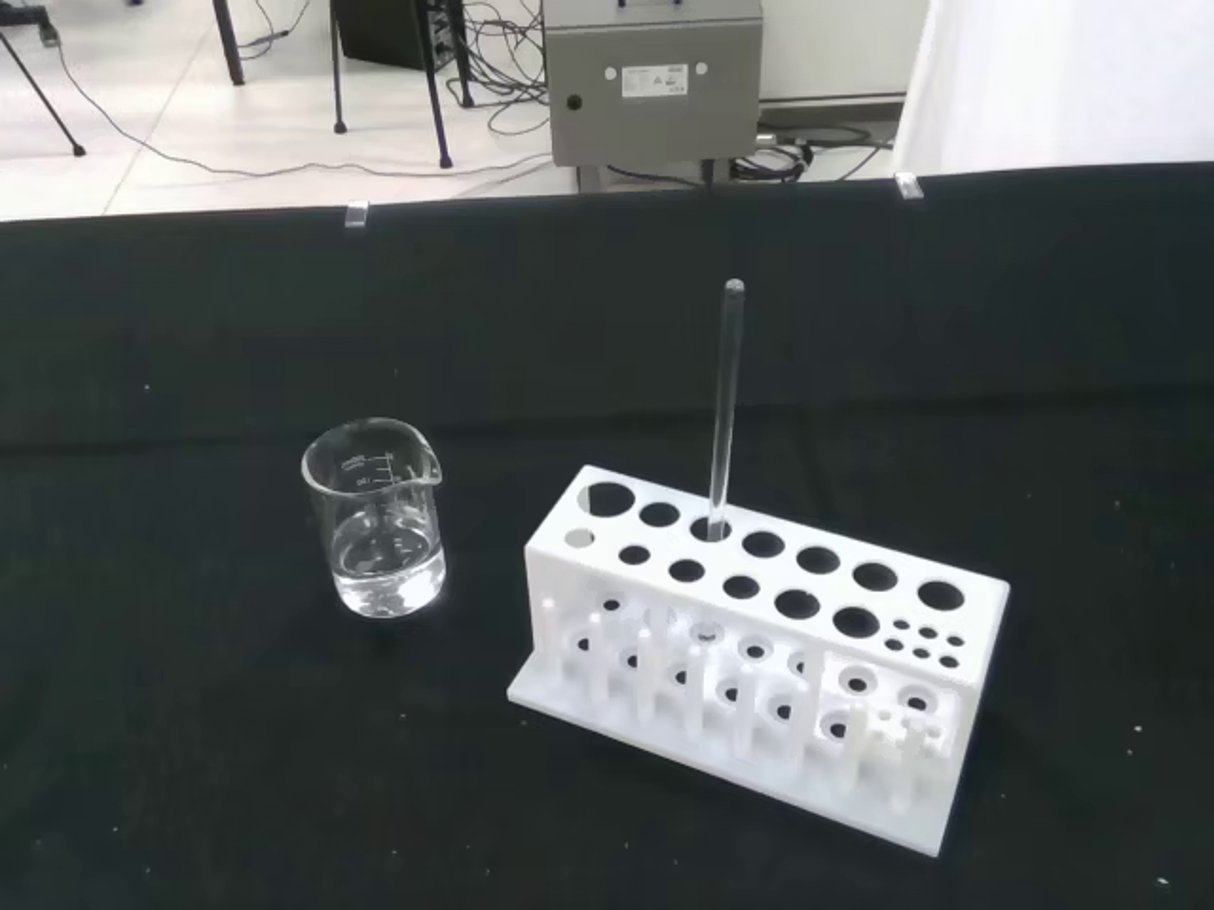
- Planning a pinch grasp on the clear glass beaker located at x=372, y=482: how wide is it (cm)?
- 6.2 centimetres
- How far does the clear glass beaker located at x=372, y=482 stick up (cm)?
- I'd say 9.7 centimetres.
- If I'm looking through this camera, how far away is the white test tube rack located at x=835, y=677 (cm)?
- Approximately 54.8 centimetres.
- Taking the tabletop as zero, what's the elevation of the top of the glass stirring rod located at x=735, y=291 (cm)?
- Its top is 24.6 centimetres up.
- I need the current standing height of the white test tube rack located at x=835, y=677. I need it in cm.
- Its top is 9.0 centimetres up.
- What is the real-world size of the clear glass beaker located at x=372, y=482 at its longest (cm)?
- It's about 11.3 centimetres long.
